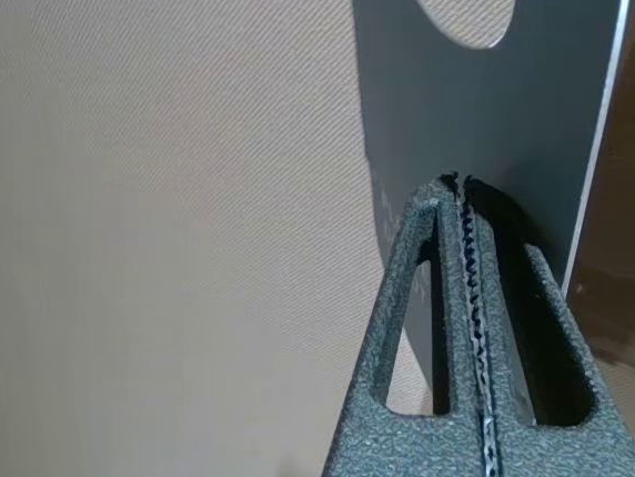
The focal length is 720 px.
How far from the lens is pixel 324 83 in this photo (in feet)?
0.662

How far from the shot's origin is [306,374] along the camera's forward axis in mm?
311

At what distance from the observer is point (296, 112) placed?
0.703 feet

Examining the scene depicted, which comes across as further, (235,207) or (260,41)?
(235,207)

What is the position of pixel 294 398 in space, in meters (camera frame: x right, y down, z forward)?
(-0.011, 0.074, 0.333)

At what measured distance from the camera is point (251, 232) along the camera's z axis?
0.266m

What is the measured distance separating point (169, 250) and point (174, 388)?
0.394ft

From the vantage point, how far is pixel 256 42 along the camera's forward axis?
20.6 centimetres

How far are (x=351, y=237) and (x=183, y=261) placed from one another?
0.098 metres

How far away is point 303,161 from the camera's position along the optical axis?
0.226 meters

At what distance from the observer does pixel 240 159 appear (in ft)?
0.797

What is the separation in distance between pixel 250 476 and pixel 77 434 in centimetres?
17.8

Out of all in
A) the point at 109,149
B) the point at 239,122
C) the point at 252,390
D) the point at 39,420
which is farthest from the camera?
the point at 39,420

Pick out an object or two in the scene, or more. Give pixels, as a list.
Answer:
- card (486,103)

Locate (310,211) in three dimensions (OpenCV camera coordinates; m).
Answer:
(-0.003, -0.009, 0.240)

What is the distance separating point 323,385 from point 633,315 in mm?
151

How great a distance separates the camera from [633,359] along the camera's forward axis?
20.6 cm

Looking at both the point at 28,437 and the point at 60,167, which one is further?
the point at 28,437
